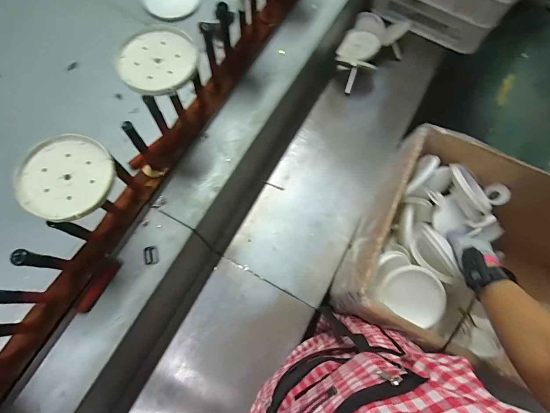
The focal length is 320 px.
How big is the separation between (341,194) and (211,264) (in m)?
0.36

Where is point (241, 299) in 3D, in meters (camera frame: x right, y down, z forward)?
(-0.075, 0.209, 0.714)

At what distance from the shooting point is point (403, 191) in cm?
62.4

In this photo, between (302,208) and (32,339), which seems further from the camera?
(302,208)

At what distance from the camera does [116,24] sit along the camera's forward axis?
680mm

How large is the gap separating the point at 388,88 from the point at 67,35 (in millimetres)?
765

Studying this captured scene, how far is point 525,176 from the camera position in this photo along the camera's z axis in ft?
2.21

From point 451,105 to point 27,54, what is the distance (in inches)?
66.15

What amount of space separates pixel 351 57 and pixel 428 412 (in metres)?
0.78

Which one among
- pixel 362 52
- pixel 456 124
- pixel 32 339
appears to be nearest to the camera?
pixel 32 339

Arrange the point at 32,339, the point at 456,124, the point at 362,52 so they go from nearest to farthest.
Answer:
the point at 32,339 → the point at 362,52 → the point at 456,124

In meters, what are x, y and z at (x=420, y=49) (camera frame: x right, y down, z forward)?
(0.407, -0.439, 0.895)

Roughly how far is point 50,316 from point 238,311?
1.142 feet

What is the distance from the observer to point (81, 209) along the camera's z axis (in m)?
0.39

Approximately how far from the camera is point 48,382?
0.48 meters

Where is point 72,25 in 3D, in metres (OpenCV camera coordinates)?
(-0.425, -0.380, 0.671)

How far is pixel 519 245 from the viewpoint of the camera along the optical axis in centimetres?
87.5

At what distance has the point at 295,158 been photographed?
0.82 m

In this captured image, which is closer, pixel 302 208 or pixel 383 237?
pixel 383 237

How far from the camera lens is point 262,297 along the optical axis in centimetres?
71.6

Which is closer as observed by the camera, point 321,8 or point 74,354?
point 74,354

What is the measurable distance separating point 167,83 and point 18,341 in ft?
1.44

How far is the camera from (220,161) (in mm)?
612
